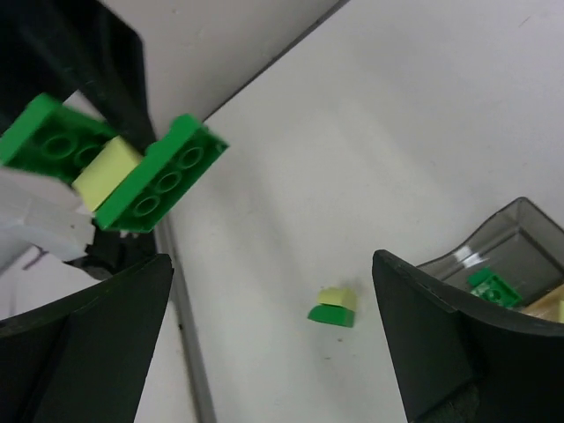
With the gripper held fixed, is a leftward move what the pale yellow-green lego at 118,159 needs to line up with it? Write 1 for yes and 0 for no. -> 0
Which way must the green brick at 174,162 move to be centred horizontally in the photo, right or left? -> Right
